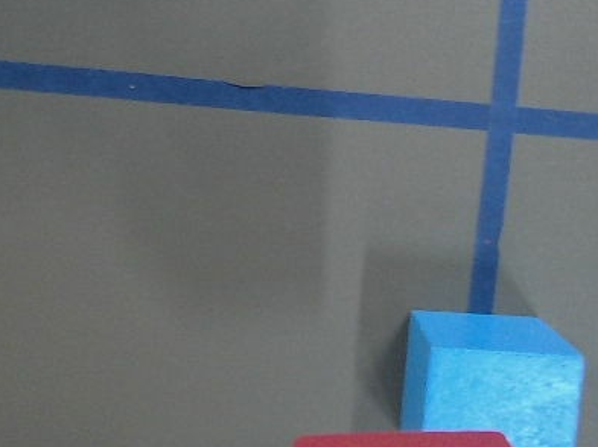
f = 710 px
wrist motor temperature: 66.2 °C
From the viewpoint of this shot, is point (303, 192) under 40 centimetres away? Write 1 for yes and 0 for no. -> 1
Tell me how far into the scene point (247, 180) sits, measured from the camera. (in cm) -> 26.5 centimetres
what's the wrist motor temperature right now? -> 66.2 °C
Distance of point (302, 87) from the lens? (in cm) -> 26.0 centimetres
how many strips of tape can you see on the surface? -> there are two strips of tape.
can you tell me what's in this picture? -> a light blue block sits on a grey surface marked with crossing dark blue lines, with part of something red showing at the bottom edge.
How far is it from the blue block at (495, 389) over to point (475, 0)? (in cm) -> 13.9 centimetres
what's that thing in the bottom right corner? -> a light blue block
